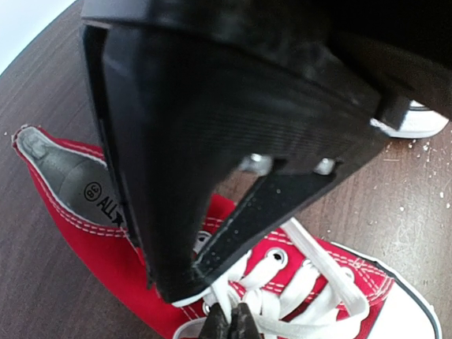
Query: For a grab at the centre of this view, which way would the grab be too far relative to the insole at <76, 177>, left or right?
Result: right
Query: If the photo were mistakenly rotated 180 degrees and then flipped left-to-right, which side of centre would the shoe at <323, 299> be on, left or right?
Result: right
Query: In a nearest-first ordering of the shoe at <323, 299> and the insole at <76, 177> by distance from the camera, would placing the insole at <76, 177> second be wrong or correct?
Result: correct
